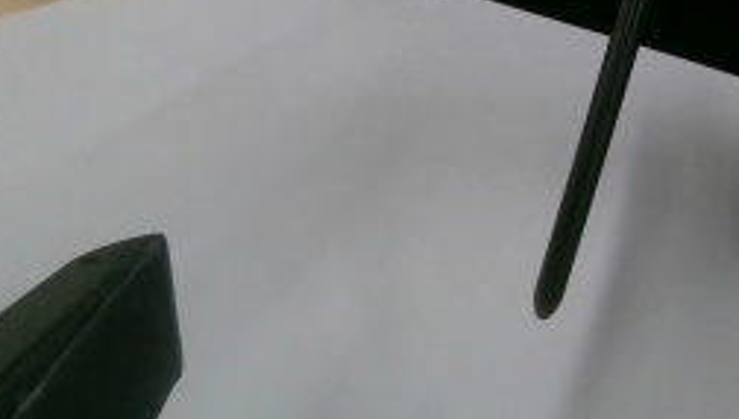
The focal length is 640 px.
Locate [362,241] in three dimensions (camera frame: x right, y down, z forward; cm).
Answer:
(-0.3, 1.4, 27.9)

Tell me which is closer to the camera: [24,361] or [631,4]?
[24,361]

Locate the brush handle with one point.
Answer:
[596, 127]

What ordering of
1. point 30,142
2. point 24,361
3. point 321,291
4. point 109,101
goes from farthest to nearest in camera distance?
point 109,101, point 30,142, point 321,291, point 24,361

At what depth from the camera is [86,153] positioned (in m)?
0.307

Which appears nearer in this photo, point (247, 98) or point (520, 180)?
point (520, 180)

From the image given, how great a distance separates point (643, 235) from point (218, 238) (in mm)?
202

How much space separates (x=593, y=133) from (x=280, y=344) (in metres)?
0.134

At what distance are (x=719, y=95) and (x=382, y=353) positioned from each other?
0.357 meters

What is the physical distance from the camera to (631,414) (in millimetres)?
221

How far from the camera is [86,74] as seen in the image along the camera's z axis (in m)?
0.363

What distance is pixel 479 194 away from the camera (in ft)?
1.040

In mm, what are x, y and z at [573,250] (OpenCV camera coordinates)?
(51, 10, 156)

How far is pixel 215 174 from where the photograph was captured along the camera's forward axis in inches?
12.01

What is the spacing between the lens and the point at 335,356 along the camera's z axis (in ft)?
0.751

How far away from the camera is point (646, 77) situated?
1.491 feet

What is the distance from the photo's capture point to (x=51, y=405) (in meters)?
0.061

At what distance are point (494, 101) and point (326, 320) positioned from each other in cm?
21.4
